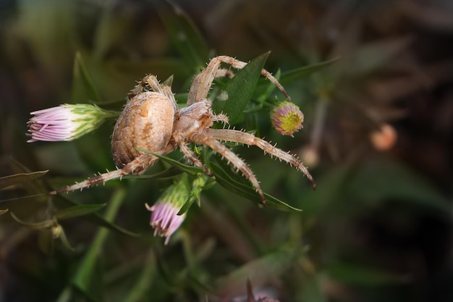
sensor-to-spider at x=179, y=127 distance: 0.103 metres
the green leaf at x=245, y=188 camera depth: 0.099 metres
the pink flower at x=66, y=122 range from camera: 0.103 metres
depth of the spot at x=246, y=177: 0.102 metres
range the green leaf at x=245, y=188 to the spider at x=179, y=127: 0.012 metres
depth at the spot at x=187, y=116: 0.105 metres
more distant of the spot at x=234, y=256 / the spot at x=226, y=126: The spot at x=234, y=256
